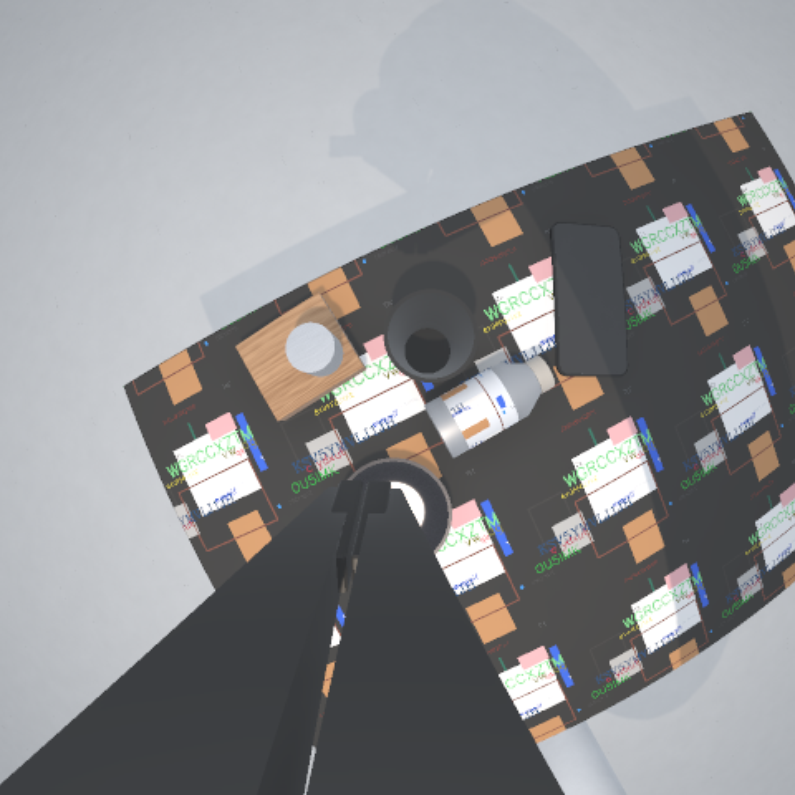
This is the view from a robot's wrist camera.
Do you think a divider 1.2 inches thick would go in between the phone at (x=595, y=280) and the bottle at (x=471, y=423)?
Nope.
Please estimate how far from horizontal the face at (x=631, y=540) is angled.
0 deg.
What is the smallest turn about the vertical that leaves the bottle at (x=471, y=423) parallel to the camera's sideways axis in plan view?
29 deg.
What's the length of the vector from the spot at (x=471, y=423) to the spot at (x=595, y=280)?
7.2 inches.
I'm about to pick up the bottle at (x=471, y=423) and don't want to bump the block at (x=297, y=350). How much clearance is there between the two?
2.3 inches.
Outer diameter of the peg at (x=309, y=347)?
1.5 inches.
